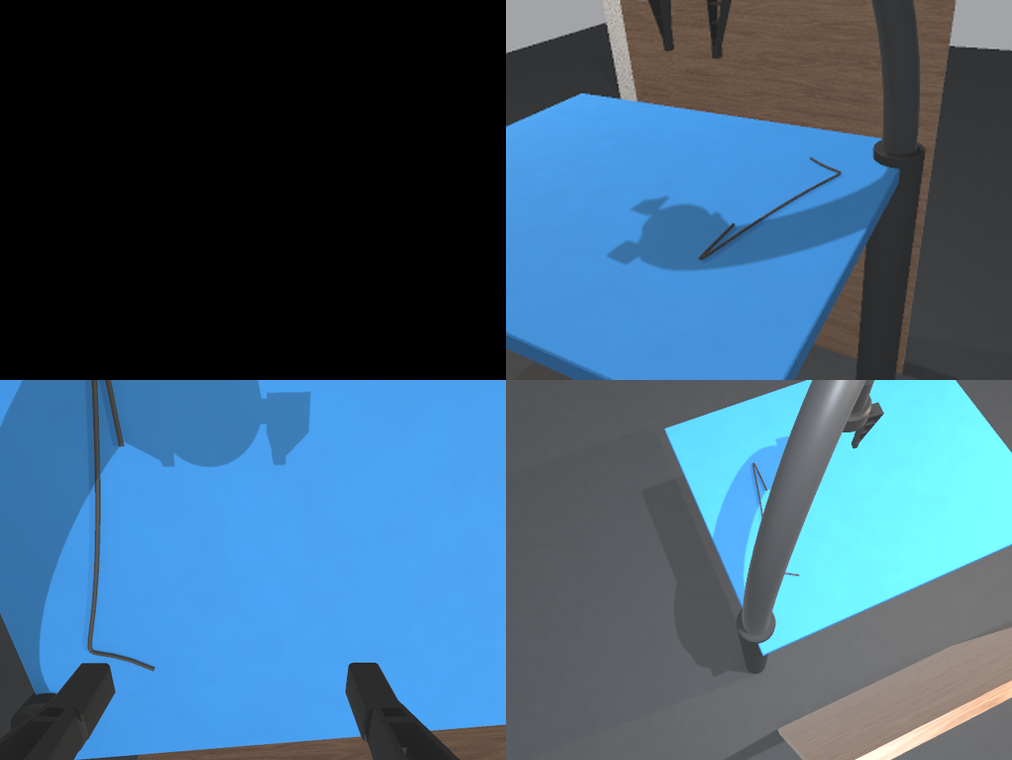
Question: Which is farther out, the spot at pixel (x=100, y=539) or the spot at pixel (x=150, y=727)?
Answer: spot at pixel (x=150, y=727)

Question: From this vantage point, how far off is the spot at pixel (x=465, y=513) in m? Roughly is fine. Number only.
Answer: 0.31

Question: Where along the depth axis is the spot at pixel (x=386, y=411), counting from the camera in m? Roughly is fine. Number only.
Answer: 0.28

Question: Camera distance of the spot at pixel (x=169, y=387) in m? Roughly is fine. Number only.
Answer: 0.27

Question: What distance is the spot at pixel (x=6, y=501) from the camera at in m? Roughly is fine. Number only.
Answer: 0.31

